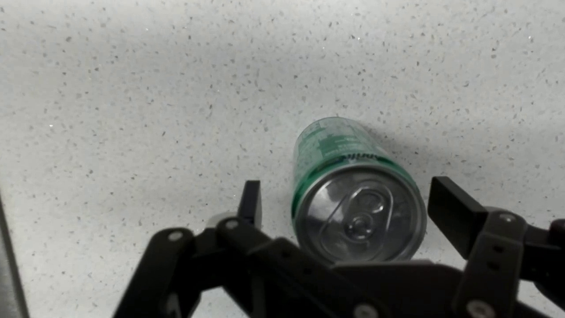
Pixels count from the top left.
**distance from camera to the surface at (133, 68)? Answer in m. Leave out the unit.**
0.213

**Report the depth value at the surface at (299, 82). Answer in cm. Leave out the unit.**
21.4

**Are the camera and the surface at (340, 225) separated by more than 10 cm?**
yes

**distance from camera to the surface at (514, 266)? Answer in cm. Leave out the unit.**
8.7

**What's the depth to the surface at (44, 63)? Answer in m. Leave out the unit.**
0.213

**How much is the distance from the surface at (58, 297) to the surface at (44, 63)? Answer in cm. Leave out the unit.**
18.7

